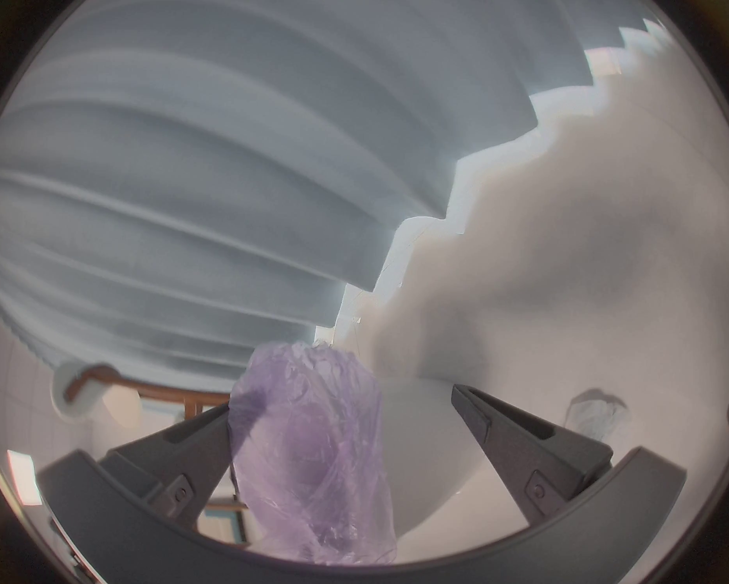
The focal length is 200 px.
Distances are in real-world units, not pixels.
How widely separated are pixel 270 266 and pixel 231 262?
0.088 meters

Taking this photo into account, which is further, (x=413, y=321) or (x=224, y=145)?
(x=413, y=321)

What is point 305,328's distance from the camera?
637mm

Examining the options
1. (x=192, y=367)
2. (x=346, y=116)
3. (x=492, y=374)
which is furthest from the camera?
(x=192, y=367)

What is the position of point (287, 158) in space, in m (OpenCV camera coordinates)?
(-0.120, -0.210, 0.271)

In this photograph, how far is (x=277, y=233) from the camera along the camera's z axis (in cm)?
30.6

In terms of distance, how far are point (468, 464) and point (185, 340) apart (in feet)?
2.680

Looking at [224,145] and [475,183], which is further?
[475,183]

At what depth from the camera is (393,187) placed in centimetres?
31.5

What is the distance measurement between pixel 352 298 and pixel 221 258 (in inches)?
13.29

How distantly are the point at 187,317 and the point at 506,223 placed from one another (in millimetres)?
733

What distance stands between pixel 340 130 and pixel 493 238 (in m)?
0.264

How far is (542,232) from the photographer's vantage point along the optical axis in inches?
8.51

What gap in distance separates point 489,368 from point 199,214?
471 mm

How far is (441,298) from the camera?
1.099 feet

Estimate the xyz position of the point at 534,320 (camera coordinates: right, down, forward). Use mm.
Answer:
(216, 35, 210)

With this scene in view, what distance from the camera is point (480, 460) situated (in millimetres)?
206

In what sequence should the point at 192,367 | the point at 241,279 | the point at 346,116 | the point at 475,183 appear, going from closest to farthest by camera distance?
the point at 346,116 → the point at 475,183 → the point at 241,279 → the point at 192,367

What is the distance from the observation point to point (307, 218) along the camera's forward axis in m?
0.327

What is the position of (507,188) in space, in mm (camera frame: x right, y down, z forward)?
(233, -168, 266)

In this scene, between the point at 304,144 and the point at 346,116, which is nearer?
the point at 346,116

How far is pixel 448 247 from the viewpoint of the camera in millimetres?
345

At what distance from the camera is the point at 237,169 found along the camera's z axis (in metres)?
0.247
